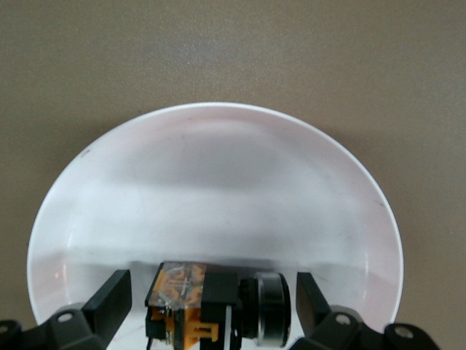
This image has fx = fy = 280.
**lateral delta fingertips to the white plate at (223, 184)
Answer in a sentence.**
For the fingers to line up with the white plate, the hand should shift 5 mm right.

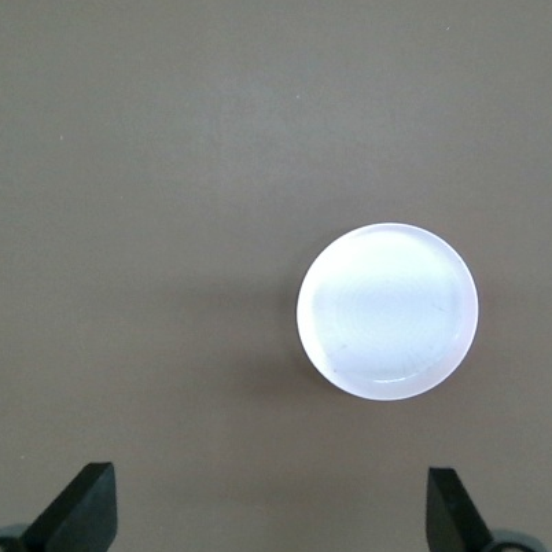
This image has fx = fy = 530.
**lateral delta fingertips to the white plate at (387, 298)
Answer in a sentence.**
For the fingers to line up with the white plate, the hand should shift 95 mm right.

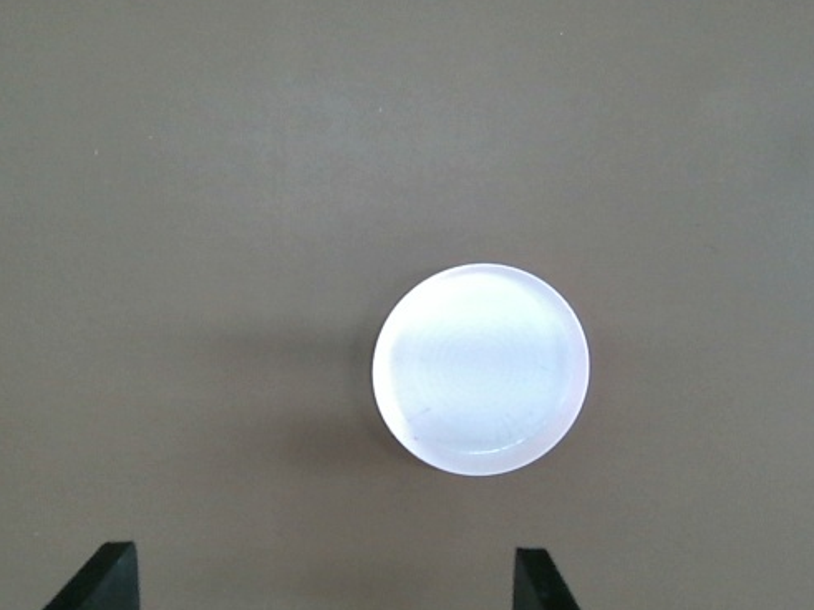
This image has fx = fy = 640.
**lateral delta fingertips to the white plate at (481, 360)
Answer in a sentence.**
For the fingers to line up with the white plate, the hand should shift 109 mm right.

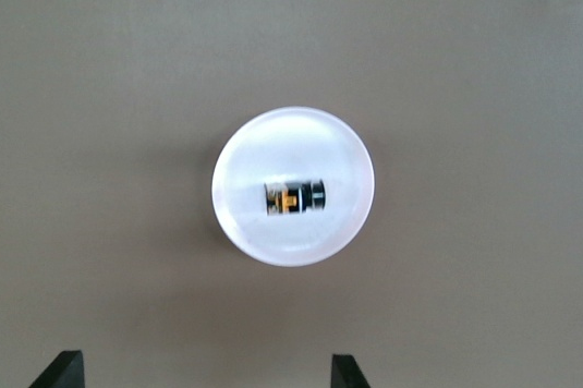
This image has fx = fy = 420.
**lateral delta fingertips to the white plate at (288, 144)
Answer in a sentence.**
For the fingers to line up with the white plate, the hand should shift 70 mm right.

